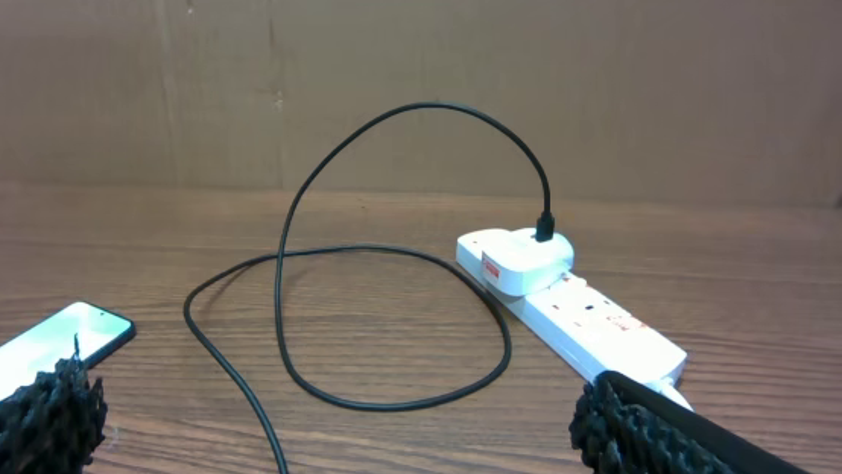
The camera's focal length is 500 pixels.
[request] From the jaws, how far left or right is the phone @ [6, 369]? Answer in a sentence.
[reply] The lateral move that lines the hand up with the phone @ [6, 369] is 25 cm to the left.
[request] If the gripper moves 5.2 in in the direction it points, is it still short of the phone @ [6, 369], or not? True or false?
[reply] True.
